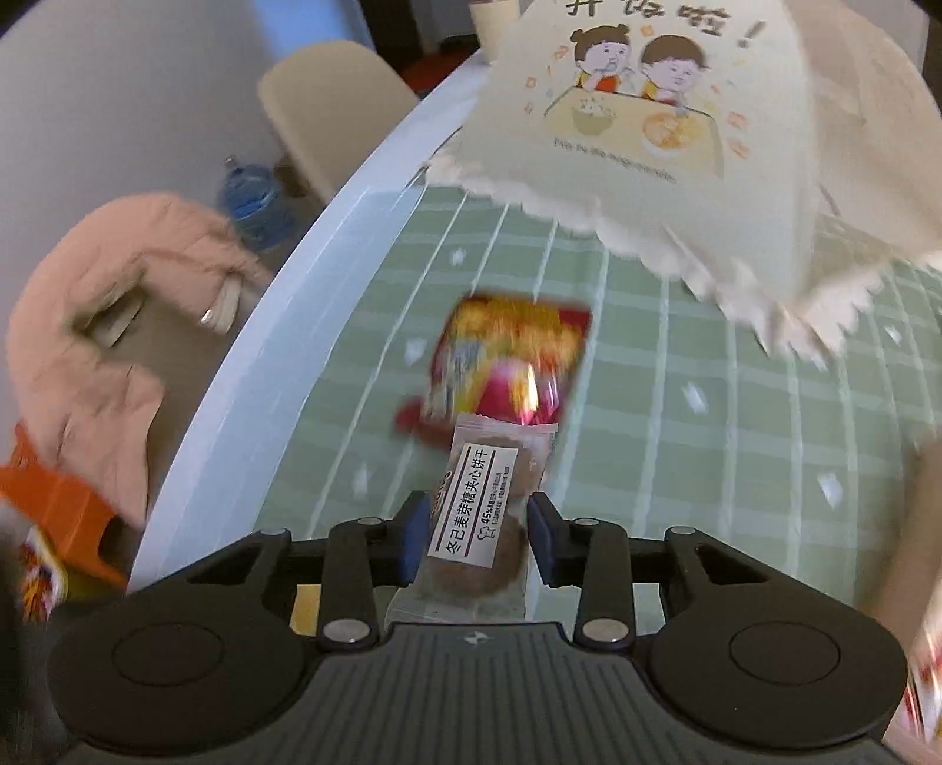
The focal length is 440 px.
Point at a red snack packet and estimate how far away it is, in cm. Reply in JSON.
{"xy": [508, 354], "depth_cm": 27.4}
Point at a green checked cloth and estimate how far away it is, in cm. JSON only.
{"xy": [685, 426], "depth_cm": 24.6}
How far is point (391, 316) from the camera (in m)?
0.332
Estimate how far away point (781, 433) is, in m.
0.229
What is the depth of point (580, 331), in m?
0.287
